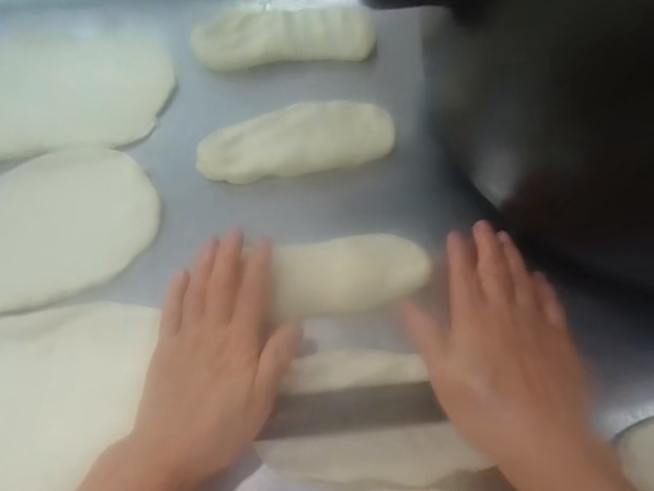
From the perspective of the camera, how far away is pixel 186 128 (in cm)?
41.1

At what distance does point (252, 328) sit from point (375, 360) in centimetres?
8.6

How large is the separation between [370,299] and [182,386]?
13.6 cm

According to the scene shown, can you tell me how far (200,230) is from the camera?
14.77 inches

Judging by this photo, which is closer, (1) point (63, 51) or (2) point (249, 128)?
(2) point (249, 128)

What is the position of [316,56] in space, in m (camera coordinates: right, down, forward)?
(-0.010, -0.176, 0.437)

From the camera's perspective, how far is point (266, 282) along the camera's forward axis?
0.32 metres

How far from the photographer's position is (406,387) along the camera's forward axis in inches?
12.31

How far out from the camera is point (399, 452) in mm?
302

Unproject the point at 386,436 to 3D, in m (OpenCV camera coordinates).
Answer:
(0.039, 0.125, 0.306)

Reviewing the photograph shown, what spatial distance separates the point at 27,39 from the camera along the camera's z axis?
467mm

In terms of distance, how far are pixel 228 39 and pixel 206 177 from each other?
0.14 m

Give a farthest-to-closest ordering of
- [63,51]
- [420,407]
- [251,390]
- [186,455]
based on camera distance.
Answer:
[63,51], [420,407], [251,390], [186,455]

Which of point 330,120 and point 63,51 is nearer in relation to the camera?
point 330,120

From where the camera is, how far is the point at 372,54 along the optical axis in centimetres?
43.8

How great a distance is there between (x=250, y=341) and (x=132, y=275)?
128 millimetres

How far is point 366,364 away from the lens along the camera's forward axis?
1.042 feet

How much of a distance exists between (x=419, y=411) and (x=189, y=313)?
0.17m

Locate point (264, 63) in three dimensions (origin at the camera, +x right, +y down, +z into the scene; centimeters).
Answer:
(-5.8, -16.9, 43.4)

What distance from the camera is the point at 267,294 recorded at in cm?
31.8

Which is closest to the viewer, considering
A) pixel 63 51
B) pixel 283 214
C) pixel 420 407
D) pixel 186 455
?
pixel 186 455

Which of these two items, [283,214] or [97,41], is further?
[97,41]

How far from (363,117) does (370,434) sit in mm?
248
